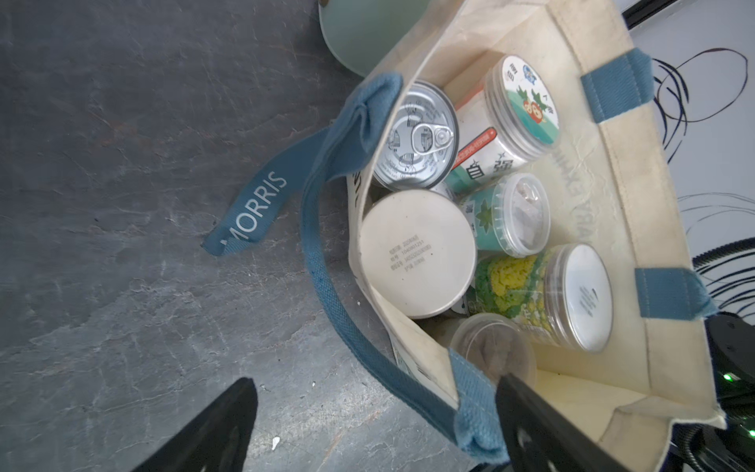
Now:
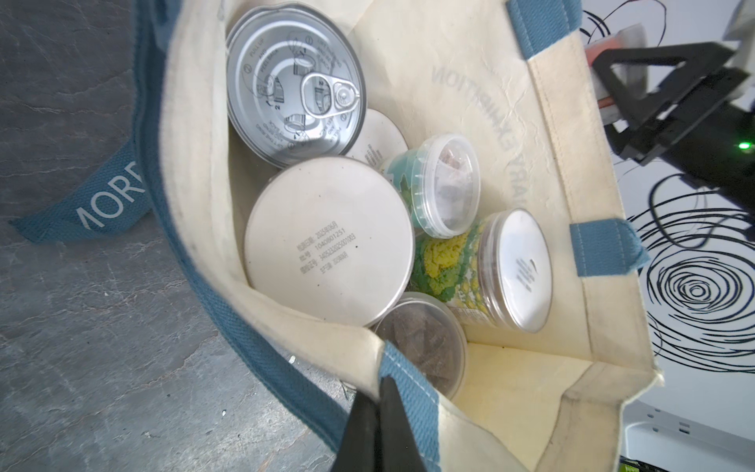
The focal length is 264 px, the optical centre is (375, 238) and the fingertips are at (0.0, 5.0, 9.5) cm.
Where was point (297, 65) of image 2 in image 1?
[410, 120]
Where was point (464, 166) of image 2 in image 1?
[536, 202]
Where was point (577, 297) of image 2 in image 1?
[638, 335]
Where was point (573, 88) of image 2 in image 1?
[643, 149]
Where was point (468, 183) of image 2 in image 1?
[539, 216]
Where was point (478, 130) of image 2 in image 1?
[548, 175]
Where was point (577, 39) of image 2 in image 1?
[648, 109]
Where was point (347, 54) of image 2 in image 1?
[445, 107]
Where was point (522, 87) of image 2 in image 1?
[592, 145]
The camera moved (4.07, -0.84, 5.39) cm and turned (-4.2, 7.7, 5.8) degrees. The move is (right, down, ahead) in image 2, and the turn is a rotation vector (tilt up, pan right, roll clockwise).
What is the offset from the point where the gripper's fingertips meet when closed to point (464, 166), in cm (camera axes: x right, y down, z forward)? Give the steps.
Match in image 1: (536, 202)
Lens distortion: small
Without the rotation = (536, 202) rotated by (4.2, -7.7, -5.8) degrees = (488, 172)
Shift in x = 488 - 464 = 24 px
Pixels from centre = 488 - 375 = 113 px
Depth = (focal length * move right - pixels from centre * move ahead) / shift = (264 * 4.07 - 113 * 5.39) / 24 = (1074.48 - 609.07) / 24 = 465.41 / 24 = 19.4 cm
Right of the camera ≈ 6.6 cm
Down from the camera ≈ -4.8 cm
Offset = (right, down, depth) - fingertips = (6.6, -4.8, 19.4) - (0.0, 5.0, 9.5) = (6.6, -9.8, 9.9) cm
Between the fingers? no
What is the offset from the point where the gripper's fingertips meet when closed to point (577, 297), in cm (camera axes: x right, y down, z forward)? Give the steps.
Match in image 1: (638, 335)
Lens distortion: small, but non-square pixels can throw off triangulation
Estimated depth ≈ 20.3 cm
Right of the camera ≈ 15.6 cm
Down from the camera ≈ 4.3 cm
Offset = (right, down, depth) - fingertips = (15.6, 4.3, 20.3) - (0.0, 5.0, 9.5) = (15.6, -0.7, 10.8) cm
Between the fingers? no
